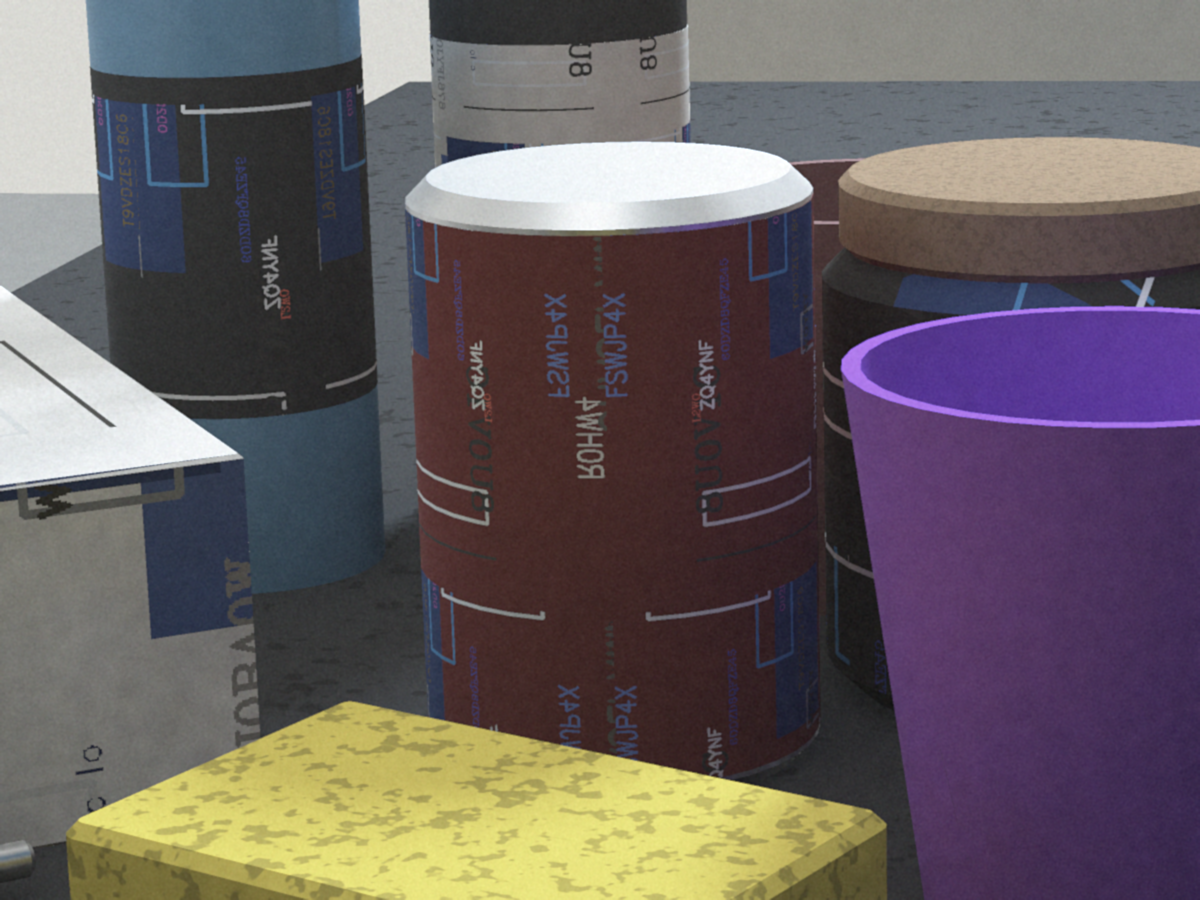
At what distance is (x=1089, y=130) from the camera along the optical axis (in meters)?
1.321

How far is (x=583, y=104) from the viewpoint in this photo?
729mm

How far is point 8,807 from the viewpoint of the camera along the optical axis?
0.566 meters

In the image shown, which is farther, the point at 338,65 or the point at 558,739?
the point at 338,65

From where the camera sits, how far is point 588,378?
55.9cm

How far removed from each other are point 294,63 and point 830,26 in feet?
15.901

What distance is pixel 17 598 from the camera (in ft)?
1.833

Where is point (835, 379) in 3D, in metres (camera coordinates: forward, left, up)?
(0.621, -0.045, 0.014)

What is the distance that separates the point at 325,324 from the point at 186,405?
0.035 meters

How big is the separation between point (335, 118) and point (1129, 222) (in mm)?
197

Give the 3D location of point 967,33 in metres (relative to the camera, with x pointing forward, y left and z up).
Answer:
(5.236, -0.594, 0.673)

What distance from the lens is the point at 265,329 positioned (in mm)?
705

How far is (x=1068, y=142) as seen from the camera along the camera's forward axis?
0.652 metres

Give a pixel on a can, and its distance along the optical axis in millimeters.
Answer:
(620, 450), 562 millimeters

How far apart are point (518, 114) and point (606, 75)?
2.2 cm

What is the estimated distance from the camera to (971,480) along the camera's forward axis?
482 millimetres

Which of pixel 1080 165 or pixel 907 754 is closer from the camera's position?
pixel 907 754

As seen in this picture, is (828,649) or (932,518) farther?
(828,649)
